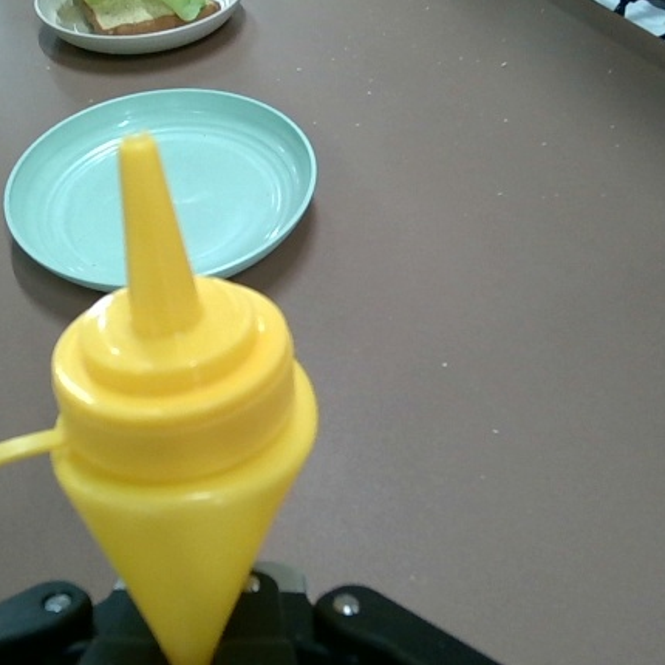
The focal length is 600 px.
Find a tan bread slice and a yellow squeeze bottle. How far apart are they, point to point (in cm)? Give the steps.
Tan bread slice: pixel (133, 11), depth ≈ 53.9 cm
Yellow squeeze bottle: pixel (189, 419), depth ≈ 8.9 cm
Offset in the image plane ≈ 31.5 cm
Depth offset = 53.9 − 8.9 = 45.0 cm
Straight-line distance = √(offset in the image plane² + depth offset²) = √(31.5² + 45.0²) = 54.9 cm
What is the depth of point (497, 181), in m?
0.405
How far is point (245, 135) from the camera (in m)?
0.427
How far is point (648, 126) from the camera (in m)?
0.441
